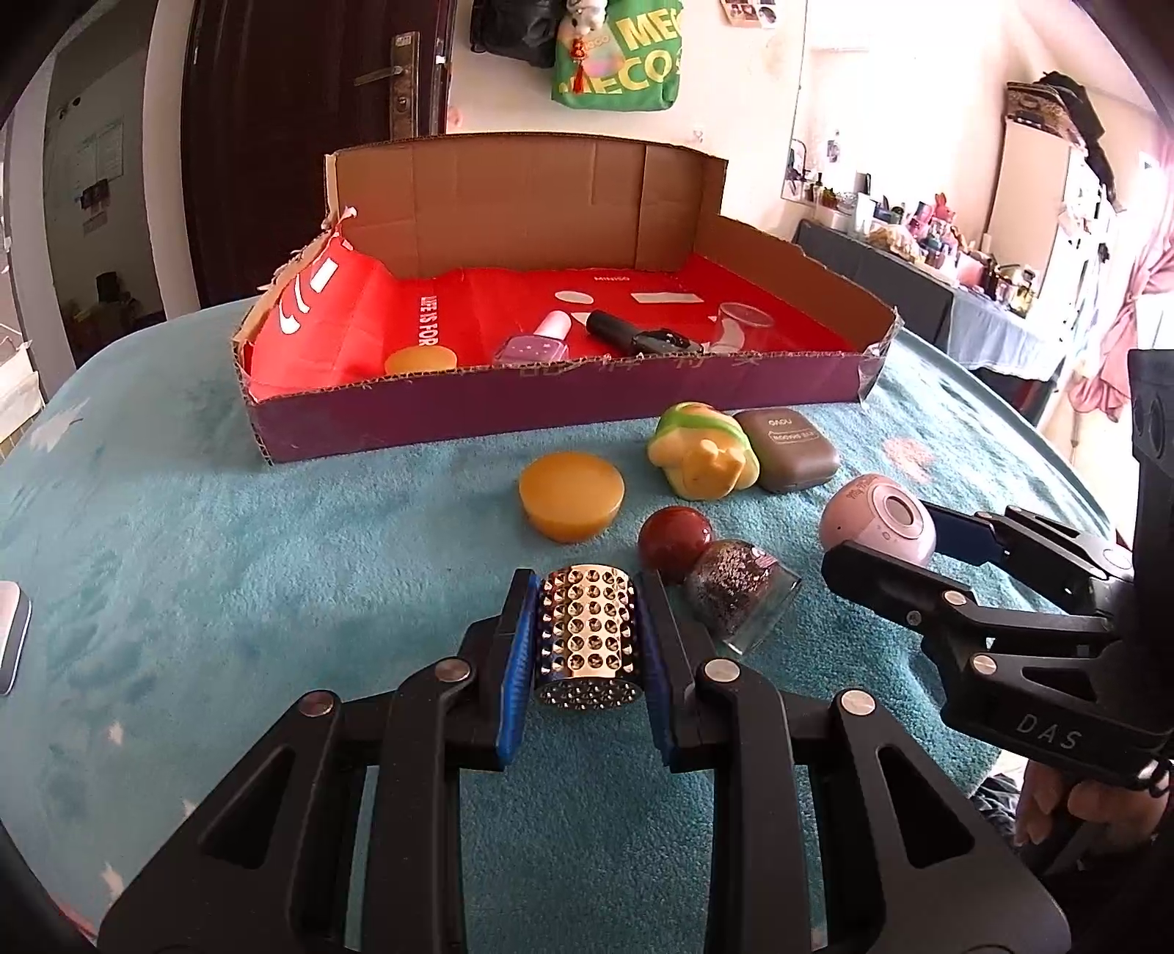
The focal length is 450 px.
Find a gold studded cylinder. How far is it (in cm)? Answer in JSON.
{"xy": [588, 660], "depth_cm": 9.1}
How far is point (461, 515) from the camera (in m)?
0.165
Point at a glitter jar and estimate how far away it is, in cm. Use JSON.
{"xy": [739, 591], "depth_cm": 12.2}
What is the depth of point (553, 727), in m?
0.108
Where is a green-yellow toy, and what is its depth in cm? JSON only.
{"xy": [698, 445], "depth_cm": 16.2}
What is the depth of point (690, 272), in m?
0.425
